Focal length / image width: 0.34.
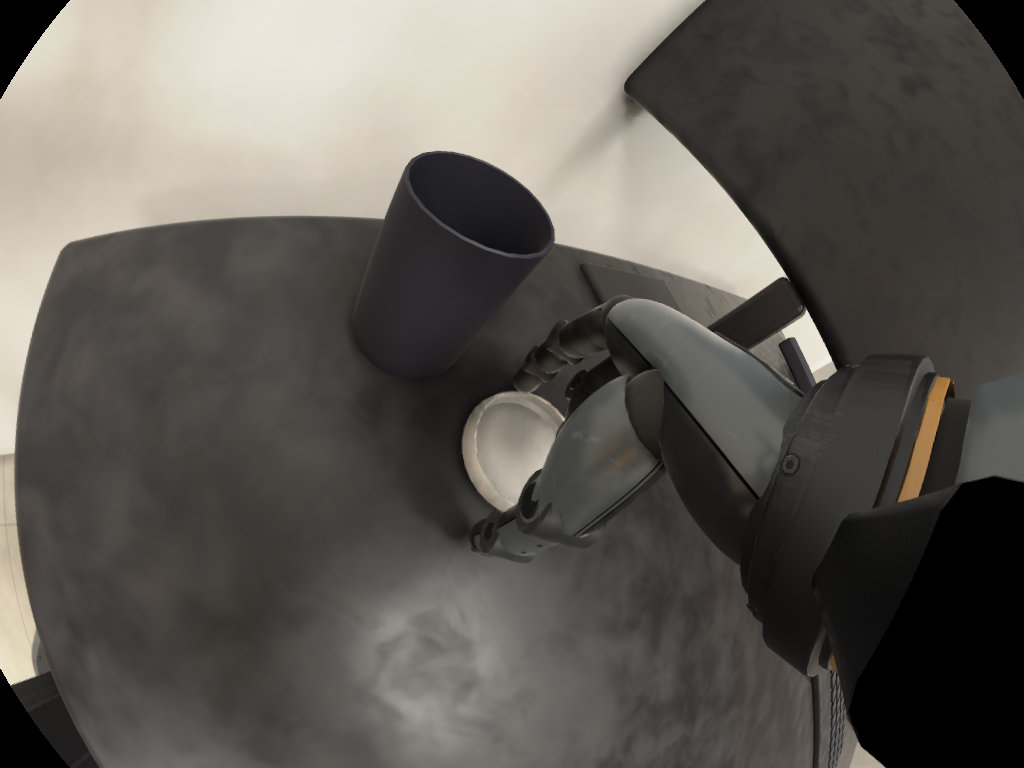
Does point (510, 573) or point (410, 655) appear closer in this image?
point (410, 655)

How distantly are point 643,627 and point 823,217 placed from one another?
355mm

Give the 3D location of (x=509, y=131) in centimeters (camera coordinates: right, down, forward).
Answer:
(-0.3, -30.4, 35.0)

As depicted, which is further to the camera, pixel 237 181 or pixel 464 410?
pixel 237 181

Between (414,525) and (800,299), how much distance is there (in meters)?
0.344

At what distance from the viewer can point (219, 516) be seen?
0.108m

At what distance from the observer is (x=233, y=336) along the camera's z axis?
143 millimetres

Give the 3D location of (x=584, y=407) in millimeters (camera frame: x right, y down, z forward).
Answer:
(20, 6, 94)

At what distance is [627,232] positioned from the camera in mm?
644

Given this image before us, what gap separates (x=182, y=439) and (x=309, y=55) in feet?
1.056

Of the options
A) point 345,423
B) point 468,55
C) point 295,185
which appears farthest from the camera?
point 295,185

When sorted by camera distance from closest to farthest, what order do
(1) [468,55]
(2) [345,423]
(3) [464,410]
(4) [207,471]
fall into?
(4) [207,471], (2) [345,423], (3) [464,410], (1) [468,55]

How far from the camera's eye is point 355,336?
0.180 meters

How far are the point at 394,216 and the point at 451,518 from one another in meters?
0.141

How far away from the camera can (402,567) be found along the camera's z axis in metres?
0.144

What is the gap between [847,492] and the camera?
0.098 feet

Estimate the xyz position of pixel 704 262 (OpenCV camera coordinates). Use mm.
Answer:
(573, -362, 901)

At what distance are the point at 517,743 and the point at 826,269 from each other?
1.304 feet

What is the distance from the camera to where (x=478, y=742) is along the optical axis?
0.112m

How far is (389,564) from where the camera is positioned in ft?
0.464

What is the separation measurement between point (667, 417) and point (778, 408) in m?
0.025

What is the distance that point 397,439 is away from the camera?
172 mm

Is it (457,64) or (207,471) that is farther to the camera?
(457,64)
